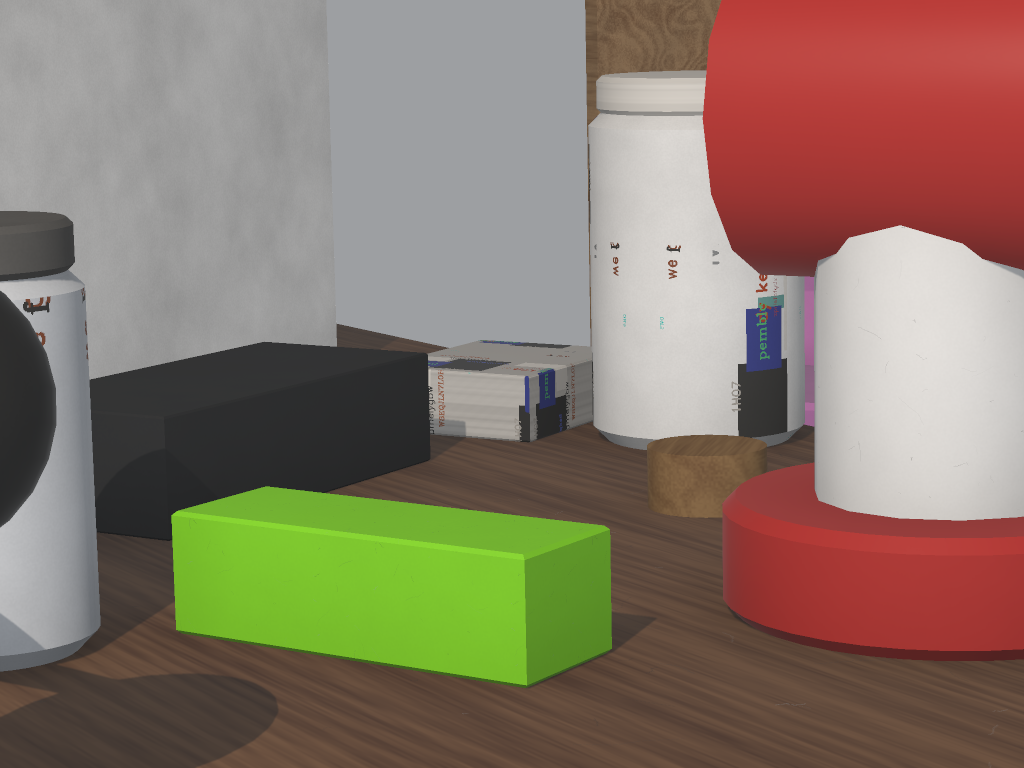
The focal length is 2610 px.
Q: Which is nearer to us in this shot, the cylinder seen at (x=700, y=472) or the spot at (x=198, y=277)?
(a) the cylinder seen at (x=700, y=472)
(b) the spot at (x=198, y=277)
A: (a) the cylinder seen at (x=700, y=472)
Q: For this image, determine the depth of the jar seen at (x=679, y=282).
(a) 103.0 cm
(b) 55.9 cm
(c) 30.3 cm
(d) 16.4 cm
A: (a) 103.0 cm
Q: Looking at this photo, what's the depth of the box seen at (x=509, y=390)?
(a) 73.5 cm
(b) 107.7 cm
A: (b) 107.7 cm
